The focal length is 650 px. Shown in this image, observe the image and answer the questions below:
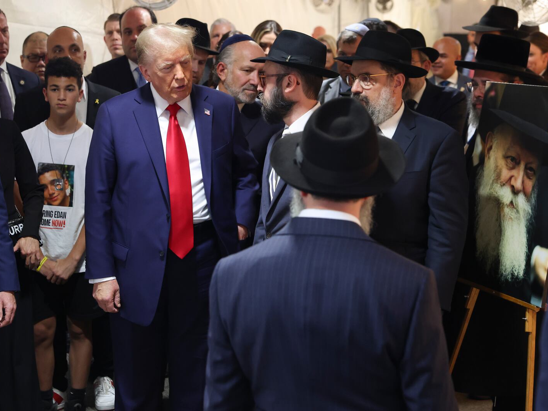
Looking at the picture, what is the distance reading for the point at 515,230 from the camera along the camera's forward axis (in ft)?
9.50

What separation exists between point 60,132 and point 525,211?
248 centimetres

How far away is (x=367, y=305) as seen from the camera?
1430 mm

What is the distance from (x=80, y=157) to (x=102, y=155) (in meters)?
0.88

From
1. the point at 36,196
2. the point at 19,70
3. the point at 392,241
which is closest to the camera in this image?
the point at 392,241

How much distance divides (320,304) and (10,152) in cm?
230

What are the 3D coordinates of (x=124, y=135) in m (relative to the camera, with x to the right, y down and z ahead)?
(-0.64, -0.30, 2.78)

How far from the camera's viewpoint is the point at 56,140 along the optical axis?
3.61m

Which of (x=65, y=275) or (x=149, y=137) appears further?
(x=65, y=275)

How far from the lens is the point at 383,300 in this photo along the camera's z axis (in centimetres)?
142

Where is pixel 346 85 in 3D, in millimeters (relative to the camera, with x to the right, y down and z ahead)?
(518, -860, 4619)

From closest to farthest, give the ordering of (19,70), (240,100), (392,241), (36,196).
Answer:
(392,241) < (36,196) < (240,100) < (19,70)

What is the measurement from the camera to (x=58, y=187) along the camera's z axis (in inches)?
141

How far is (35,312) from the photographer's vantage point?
346 centimetres

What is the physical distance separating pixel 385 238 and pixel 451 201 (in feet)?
1.02

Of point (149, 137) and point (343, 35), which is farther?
point (343, 35)

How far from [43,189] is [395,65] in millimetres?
1848

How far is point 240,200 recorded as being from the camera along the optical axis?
10.1ft

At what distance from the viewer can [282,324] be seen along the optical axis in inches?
57.9

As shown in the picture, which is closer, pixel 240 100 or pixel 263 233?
pixel 263 233

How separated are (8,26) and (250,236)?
3.05m

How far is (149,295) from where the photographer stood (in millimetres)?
2797

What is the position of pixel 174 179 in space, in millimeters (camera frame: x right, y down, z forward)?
(-430, -111, 2802)
